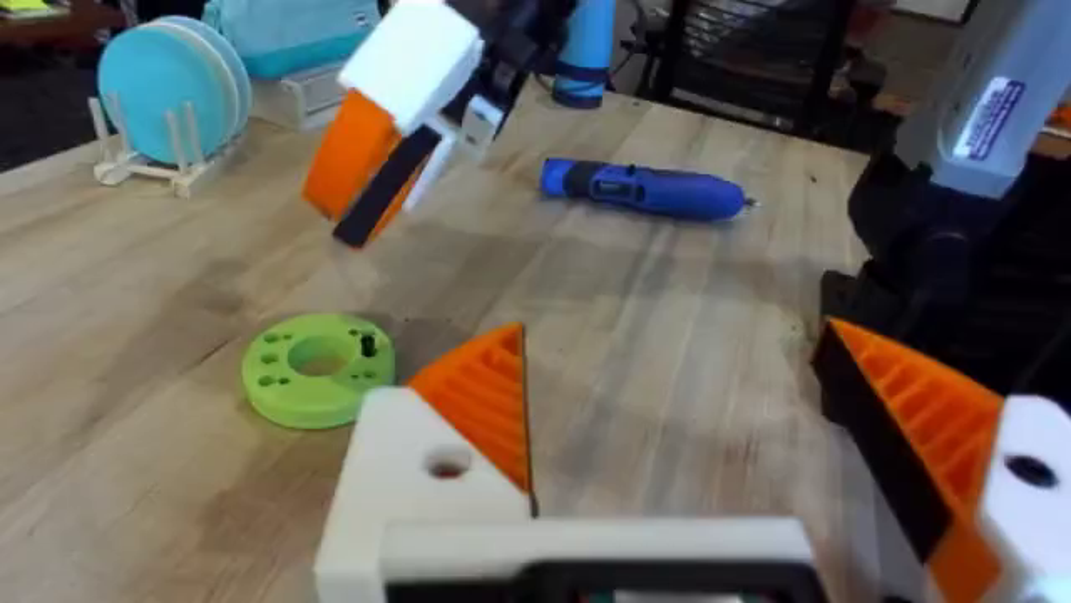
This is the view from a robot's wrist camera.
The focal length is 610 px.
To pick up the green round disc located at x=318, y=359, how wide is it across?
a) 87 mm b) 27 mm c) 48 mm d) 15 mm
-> a)
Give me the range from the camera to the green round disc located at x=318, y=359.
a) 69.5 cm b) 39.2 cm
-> b)
